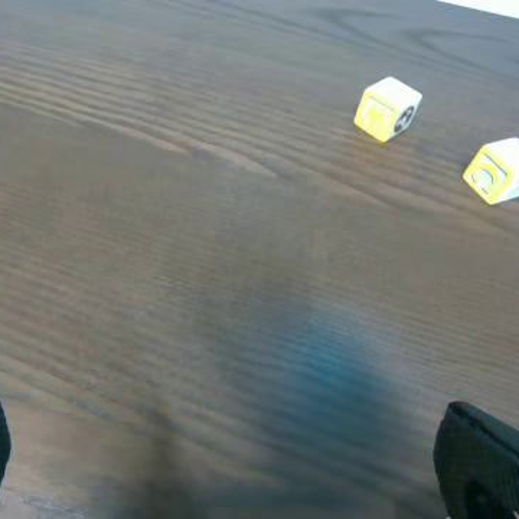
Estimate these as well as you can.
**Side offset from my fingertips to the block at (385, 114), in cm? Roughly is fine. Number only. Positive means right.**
12

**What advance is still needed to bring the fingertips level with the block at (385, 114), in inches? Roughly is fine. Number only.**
11

